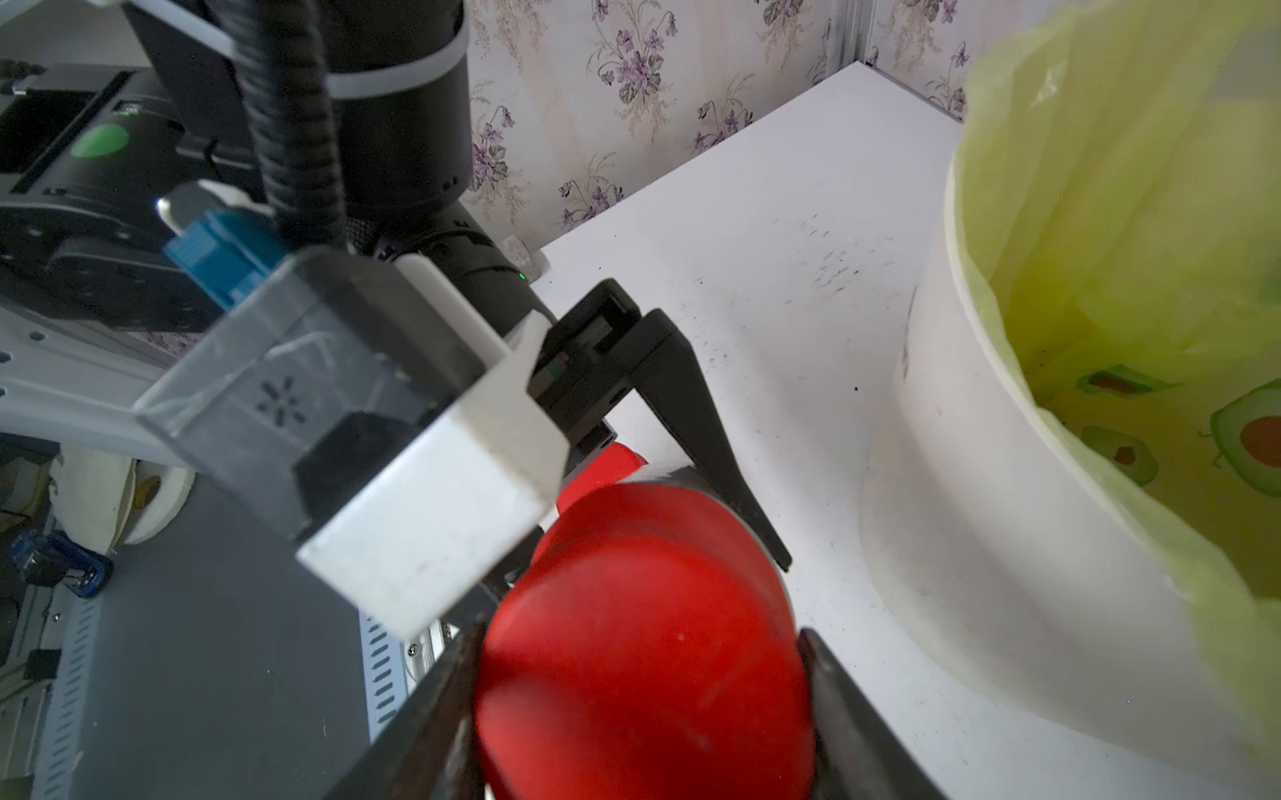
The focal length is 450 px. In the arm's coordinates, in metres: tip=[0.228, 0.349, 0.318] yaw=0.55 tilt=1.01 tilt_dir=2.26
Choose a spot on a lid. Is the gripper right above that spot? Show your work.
Lid: pixel (645, 645)
Where the gripper would land: (647, 653)
Offset right in the picture ≈ 0.004 m
Offset up in the picture ≈ 0.000 m
Picture right, in the arm's axes = (cos(yaw), sin(yaw)) = (cos(0.55), sin(0.55)) = (0.853, 0.523)
Picture up, in the arm's axes = (-sin(yaw), cos(yaw)) = (-0.523, 0.853)
Move = offset right × picture right + offset up × picture up = 0.004 × (0.853, 0.523) + 0.000 × (-0.523, 0.853) = (0.003, 0.002) m
New position = tip + move = (0.228, 0.349) + (0.003, 0.002) = (0.231, 0.351) m
Length of the move = √(0.003² + 0.002²) = 0.004 m
Lined up (within 0.02 m)? 0.004 < 0.02, so yes
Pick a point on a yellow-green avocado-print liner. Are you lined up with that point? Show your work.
Yellow-green avocado-print liner: pixel (1109, 208)
Where the gripper would land: (647, 653)
Offset right in the picture ≈ 0.217 m
Offset up in the picture ≈ 0.189 m
Picture right, in the arm's axes = (cos(yaw), sin(yaw)) = (cos(0.55), sin(0.55)) = (0.853, 0.523)
Picture up, in the arm's axes = (-sin(yaw), cos(yaw)) = (-0.523, 0.853)
Move = offset right × picture right + offset up × picture up = 0.217 × (0.853, 0.523) + 0.189 × (-0.523, 0.853) = (0.086, 0.275) m
New position = tip + move = (0.228, 0.349) + (0.086, 0.275) = (0.314, 0.624) m
Length of the move = √(0.086² + 0.275²) = 0.288 m
Lined up (within 0.02 m)? 0.288 ≥ 0.02, so no
